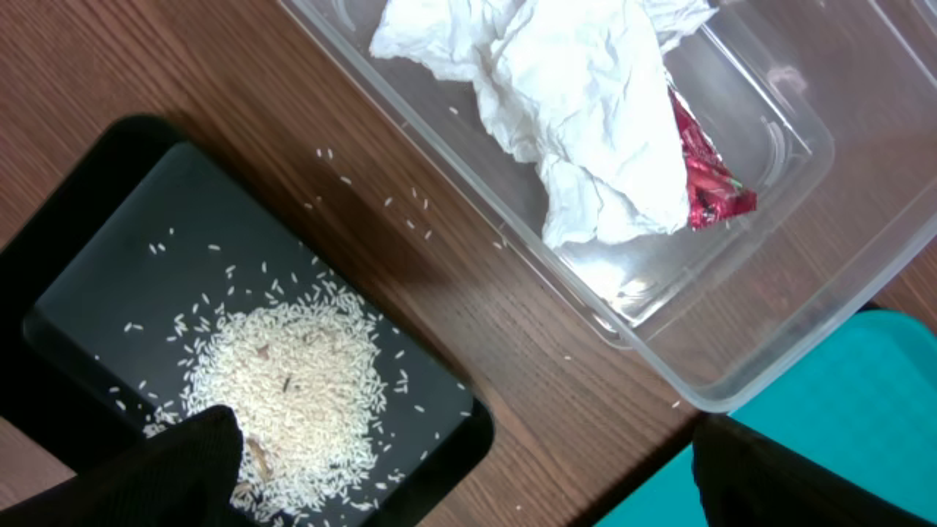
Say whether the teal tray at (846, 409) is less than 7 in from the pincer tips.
no
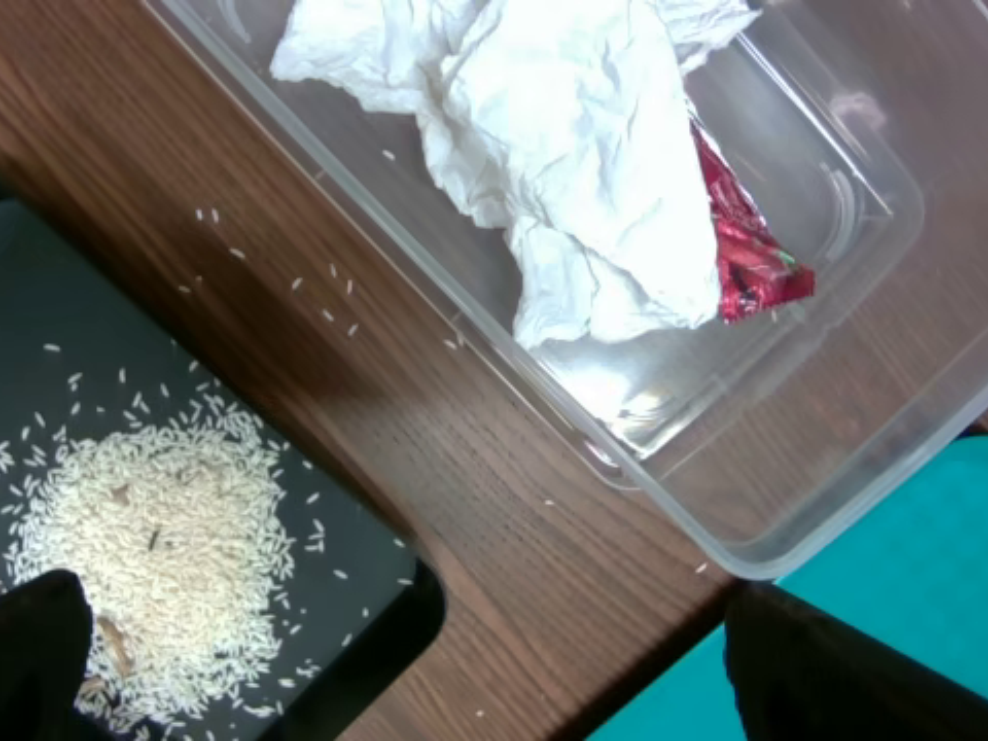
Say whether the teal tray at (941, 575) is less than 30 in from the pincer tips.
yes
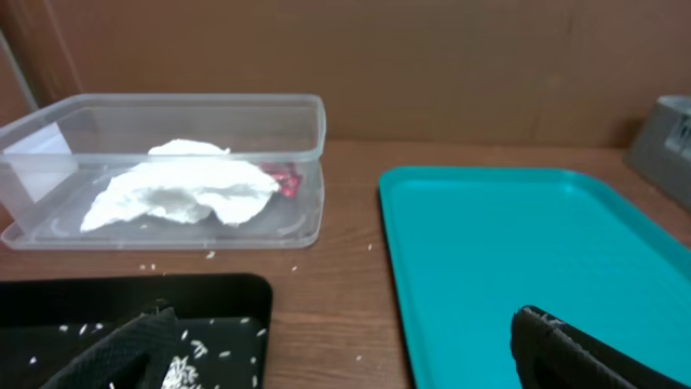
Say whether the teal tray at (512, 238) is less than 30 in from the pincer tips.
yes
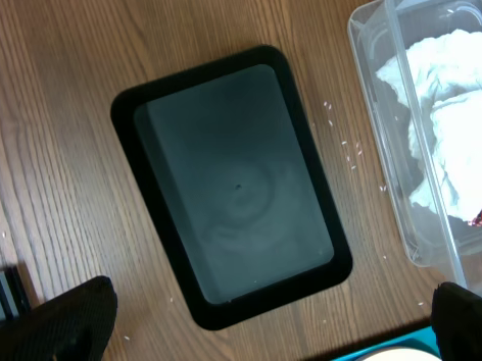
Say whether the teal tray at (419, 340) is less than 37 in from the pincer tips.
yes
